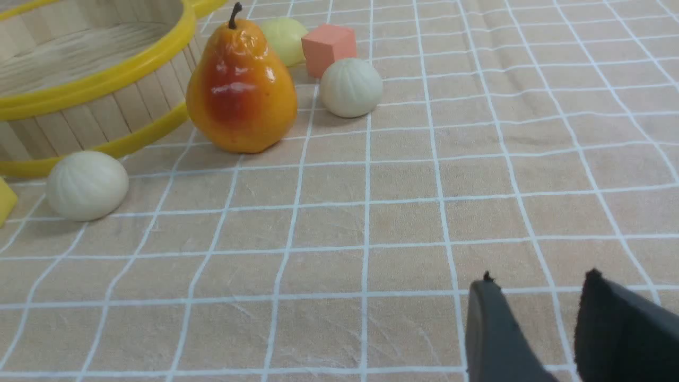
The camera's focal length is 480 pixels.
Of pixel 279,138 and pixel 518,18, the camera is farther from pixel 518,18.
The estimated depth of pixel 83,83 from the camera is 34.1 cm.
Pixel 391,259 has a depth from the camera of 27.9 cm.
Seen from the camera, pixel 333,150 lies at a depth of 36.3 cm.
